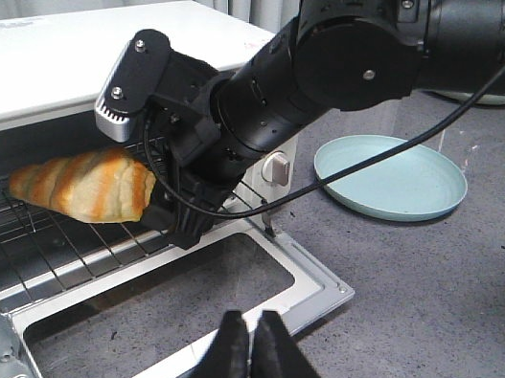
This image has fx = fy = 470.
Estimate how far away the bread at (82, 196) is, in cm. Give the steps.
Physical size ≈ 6.0 cm
Endpoints: (79, 154), (85, 221)
Size in pixels = √((85 - 79)² + (221 - 154)²) = 67 px
Depth = focal length · physical size / size in pixels = 470 · 6.0 / 67 = 42.1 cm
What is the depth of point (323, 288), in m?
0.433
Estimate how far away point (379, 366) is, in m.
0.408
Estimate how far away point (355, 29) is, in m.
0.228
